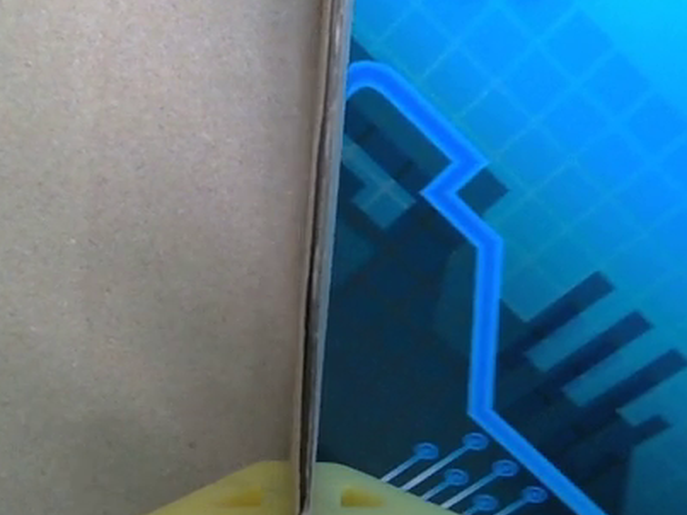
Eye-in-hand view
Seen from the camera, the spot at 638,420 lies at a depth of 0.54 m.
The segment joining the spot at 548,377 and the spot at 456,352 has a length of 0.07 m.
Between the spot at 585,326 and the spot at 635,58, the object deeper in the scene is the spot at 585,326.
In terms of distance to the camera, between the spot at 548,377 and the spot at 478,99 the larger belongs to the spot at 548,377.
